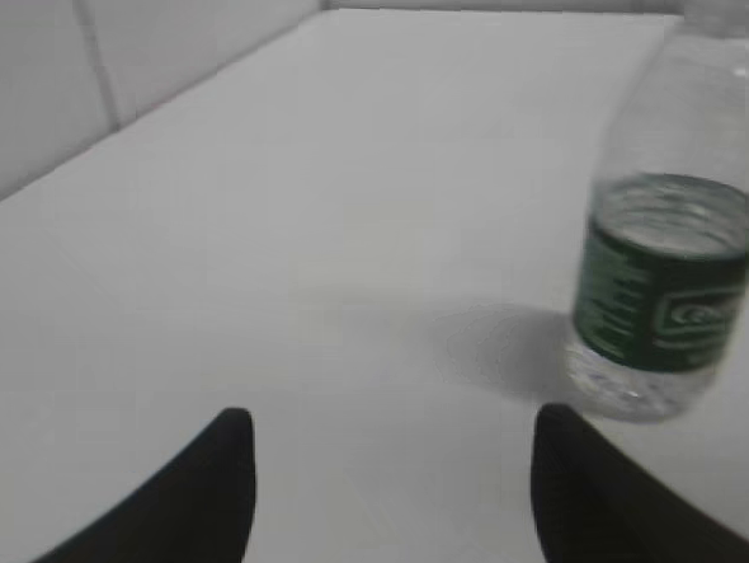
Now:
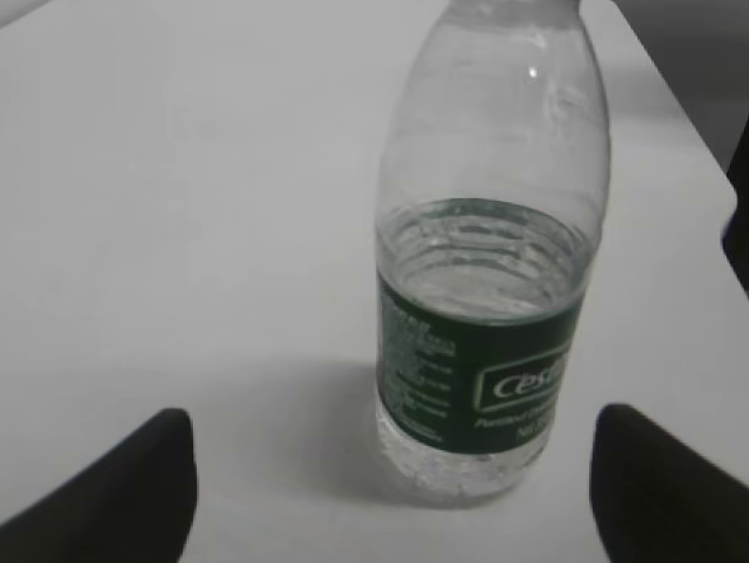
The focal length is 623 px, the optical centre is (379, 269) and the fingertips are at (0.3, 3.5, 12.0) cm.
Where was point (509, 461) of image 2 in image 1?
[677, 385]
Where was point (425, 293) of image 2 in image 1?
[629, 235]
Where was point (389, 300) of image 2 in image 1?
[596, 241]
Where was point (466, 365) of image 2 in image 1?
[654, 291]
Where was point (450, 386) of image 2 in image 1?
[637, 309]
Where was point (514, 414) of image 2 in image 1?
[687, 341]
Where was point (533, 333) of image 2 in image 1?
[716, 270]
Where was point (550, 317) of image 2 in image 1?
[732, 258]
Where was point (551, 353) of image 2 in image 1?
[728, 291]
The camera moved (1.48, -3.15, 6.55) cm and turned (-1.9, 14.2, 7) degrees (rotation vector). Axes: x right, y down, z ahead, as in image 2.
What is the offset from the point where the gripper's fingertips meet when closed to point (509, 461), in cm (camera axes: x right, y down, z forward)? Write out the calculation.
In image 1: (677, 385)
Lens distortion: small
Corrected for the turn = (677, 385) rotated by (1.9, -14.2, -7) degrees = (513, 330)
Shift in y = 330 − 461 = -131 px
Pixels from centre = 330 − 269 = 61 px
Depth = (focal length × move down − pixels from centre × move ahead) / shift = (623 × (-3.15) − 61 × 6.55) / (-131) = (-1962.45 − 399.55) / (-131) = -2362 / (-131) = 18.0 cm
Right of the camera = (x − centre x) × depth / focal length = (509 − 379) × 18.0 / 623 = 3.8 cm
Down from the camera = (y − centre y) × depth / focal length = (461 − 269) × 18.0 / 623 = 5.5 cm
Offset = (right, down, depth) − fingertips = (3.8, 5.5, 18.0) − (0.3, 3.5, 12.0) = (3.5, 2.0, 6.0) cm
Would the fingertips close on that exact spot? no
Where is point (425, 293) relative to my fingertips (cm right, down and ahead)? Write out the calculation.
In image 1: (629, 235)
Lens distortion: small
Corrected for the turn = (629, 235) rotated by (1.9, -14.2, -7) degrees = (457, 198)
Shift in y = 198 − 293 = -95 px
Pixels from centre = 198 − 269 = -71 px
Depth = (focal length × move down − pixels from centre × move ahead) / shift = (623 × (-3.15) − (-71) × 6.55) / (-95) = (-1962.45 − (-465.05)) / (-95) = -1497.4 / (-95) = 15.8 cm
Right of the camera = (x − centre x) × depth / focal length = (425 − 379) × 15.8 / 623 = 1.2 cm
Down from the camera = (y − centre y) × depth / focal length = (293 − 269) × 15.8 / 623 = 0.6 cm
Offset = (right, down, depth) − fingertips = (1.2, 0.6, 15.8) − (0.3, 3.5, 12.0) = (0.9, -2.9, 3.8) cm
Would the fingertips close on that exact spot? no
